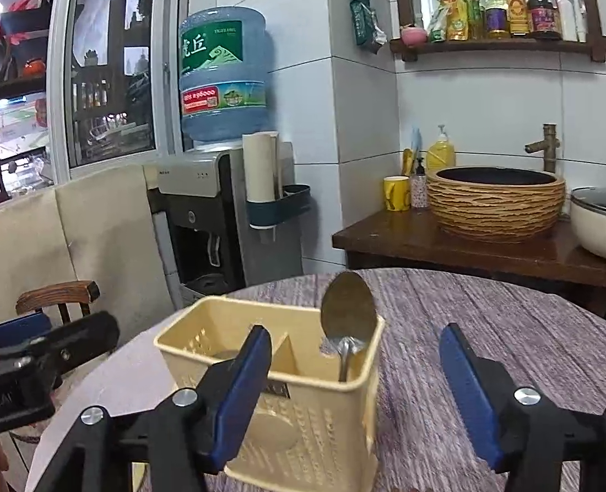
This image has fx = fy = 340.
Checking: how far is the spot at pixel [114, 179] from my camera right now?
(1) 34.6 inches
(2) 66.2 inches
(1) 34.6 inches

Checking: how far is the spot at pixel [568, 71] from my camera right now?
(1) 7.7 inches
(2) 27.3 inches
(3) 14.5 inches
(2) 27.3 inches

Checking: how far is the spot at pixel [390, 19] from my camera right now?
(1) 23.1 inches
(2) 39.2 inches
(2) 39.2 inches

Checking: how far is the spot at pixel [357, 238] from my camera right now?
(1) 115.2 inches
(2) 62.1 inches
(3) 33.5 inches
(3) 33.5 inches

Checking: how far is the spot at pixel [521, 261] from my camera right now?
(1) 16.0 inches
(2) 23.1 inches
(2) 23.1 inches

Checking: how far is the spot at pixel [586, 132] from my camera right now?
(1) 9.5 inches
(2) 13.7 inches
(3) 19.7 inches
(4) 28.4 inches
(4) 28.4 inches

